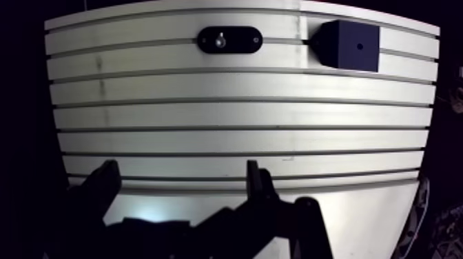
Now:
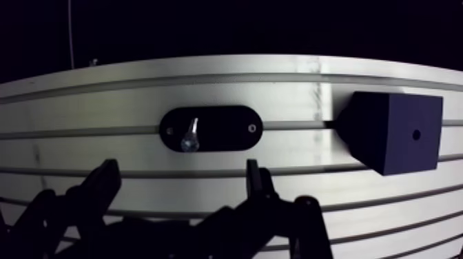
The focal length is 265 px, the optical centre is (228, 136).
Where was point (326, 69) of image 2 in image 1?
[303, 8]
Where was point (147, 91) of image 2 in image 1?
[188, 16]
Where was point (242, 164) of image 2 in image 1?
[248, 64]
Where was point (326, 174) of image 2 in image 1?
[304, 75]
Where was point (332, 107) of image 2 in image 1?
[307, 31]
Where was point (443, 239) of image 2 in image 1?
[402, 146]
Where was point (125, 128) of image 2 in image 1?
[171, 40]
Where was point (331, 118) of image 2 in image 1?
[306, 38]
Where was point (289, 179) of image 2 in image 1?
[279, 76]
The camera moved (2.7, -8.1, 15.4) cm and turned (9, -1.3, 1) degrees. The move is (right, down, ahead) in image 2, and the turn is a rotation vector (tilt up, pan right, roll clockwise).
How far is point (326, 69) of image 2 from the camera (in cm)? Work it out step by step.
Match in image 1: (303, 8)
Lens distortion: too large to triangulate
Depth by eye: about 26.0 cm
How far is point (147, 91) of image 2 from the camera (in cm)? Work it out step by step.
Match in image 1: (188, 16)
Lens distortion: too large to triangulate
Depth by eye: about 26.4 cm
